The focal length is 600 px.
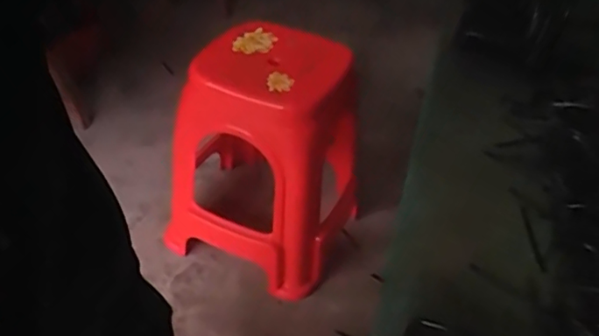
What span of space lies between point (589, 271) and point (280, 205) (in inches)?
27.18

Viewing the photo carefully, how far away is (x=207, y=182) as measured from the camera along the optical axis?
1.668m

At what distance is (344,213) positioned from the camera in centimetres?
150.5

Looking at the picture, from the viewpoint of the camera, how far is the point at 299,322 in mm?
1291

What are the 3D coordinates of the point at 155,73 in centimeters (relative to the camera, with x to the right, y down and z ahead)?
(-50.7, -33.2, 210.1)

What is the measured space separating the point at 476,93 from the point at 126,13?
159.5 centimetres

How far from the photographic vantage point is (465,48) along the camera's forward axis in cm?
100.7

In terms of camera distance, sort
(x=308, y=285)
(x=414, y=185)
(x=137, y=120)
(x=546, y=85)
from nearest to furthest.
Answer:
(x=414, y=185) < (x=546, y=85) < (x=308, y=285) < (x=137, y=120)

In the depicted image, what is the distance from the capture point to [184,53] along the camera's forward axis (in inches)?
87.28

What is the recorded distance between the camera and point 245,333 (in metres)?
1.296

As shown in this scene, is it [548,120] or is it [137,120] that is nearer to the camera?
[548,120]

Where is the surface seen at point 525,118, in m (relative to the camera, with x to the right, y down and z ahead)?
(0.332, -0.072, 0.874)

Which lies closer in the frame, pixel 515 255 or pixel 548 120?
pixel 515 255

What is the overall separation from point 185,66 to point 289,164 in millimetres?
1051

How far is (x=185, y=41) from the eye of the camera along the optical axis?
2204 millimetres

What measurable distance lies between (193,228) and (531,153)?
768 millimetres

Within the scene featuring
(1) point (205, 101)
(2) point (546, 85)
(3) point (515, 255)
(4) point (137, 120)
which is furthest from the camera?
(4) point (137, 120)

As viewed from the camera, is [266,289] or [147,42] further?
[147,42]

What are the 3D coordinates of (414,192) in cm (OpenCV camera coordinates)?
(14.6, 3.1, 75.8)

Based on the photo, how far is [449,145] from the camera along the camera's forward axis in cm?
82.6

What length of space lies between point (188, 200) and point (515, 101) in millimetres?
719

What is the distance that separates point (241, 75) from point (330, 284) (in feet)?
1.695

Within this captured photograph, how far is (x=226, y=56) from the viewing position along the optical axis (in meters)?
1.235
